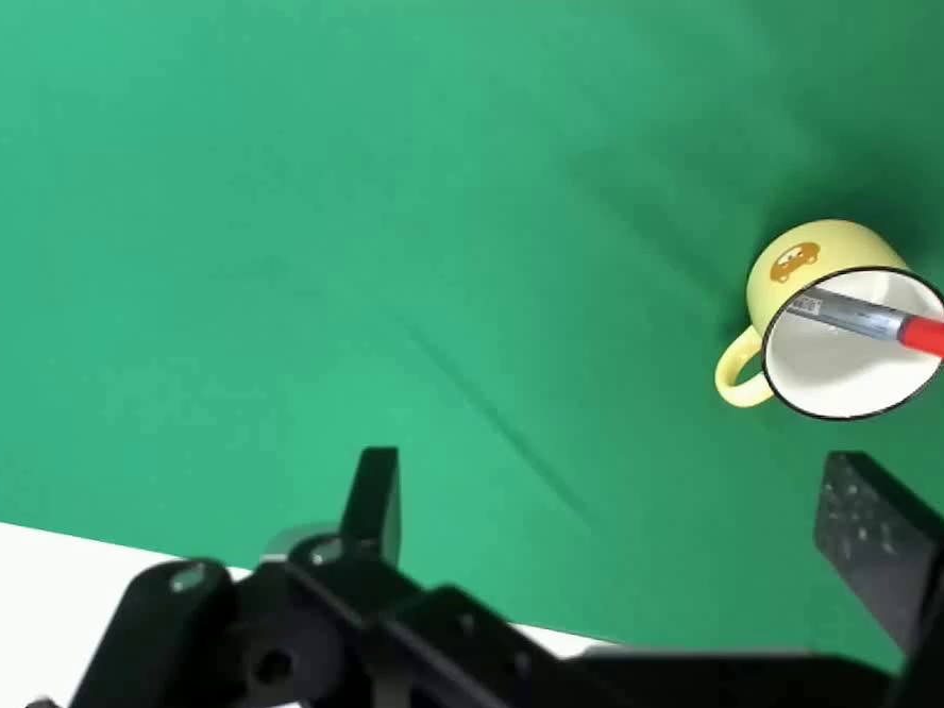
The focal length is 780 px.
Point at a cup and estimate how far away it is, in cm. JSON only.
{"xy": [843, 375], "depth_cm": 46.2}
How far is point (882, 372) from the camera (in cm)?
44.9
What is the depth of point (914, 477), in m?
0.571
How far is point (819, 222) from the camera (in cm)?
46.5
